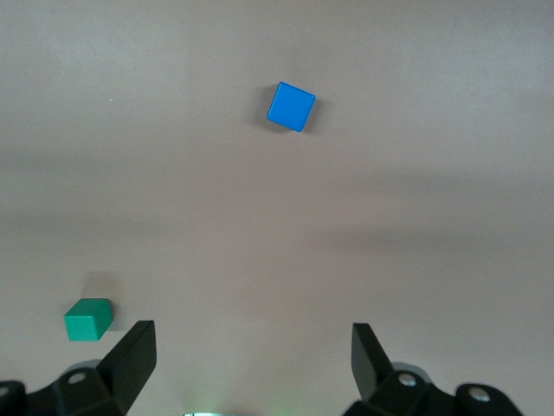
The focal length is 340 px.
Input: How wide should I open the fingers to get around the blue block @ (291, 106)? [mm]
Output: Roughly 49 millimeters.
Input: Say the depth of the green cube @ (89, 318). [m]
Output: I'd estimate 0.530 meters.
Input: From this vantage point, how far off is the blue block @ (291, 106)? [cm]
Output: 43.2 centimeters from the camera.
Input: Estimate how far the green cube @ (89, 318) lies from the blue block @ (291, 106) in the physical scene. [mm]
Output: I get 453 millimeters.
